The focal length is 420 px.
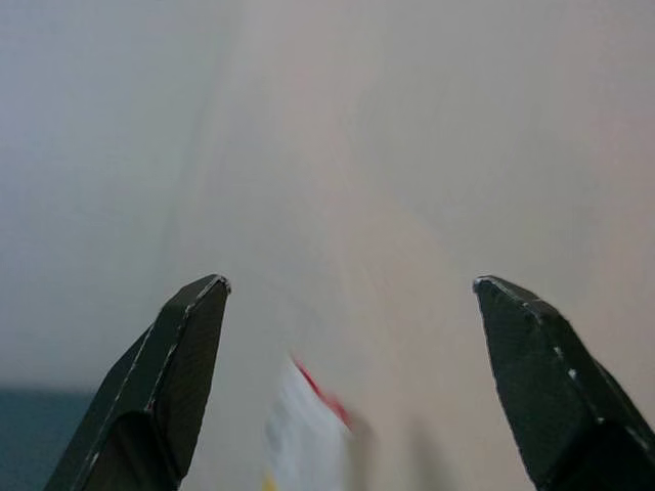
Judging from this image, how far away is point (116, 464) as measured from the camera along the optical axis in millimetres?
62

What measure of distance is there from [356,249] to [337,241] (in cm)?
2.1

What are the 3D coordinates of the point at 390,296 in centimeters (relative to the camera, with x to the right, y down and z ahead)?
(2.9, 2.5, 20.2)

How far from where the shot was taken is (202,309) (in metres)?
0.09

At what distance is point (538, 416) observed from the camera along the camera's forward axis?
0.08m

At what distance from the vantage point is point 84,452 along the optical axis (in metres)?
0.06

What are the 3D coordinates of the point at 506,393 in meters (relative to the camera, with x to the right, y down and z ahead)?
(0.038, 0.033, 0.091)

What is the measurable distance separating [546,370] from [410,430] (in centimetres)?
10.8

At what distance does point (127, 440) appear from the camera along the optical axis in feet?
0.21

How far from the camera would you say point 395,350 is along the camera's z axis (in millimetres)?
188

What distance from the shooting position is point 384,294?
206 millimetres

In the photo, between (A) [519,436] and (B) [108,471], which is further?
(A) [519,436]

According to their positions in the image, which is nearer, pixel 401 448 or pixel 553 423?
pixel 553 423

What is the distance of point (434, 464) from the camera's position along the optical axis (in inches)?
6.07

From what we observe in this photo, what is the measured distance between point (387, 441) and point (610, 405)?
12.9 cm

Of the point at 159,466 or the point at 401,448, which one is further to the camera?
the point at 401,448
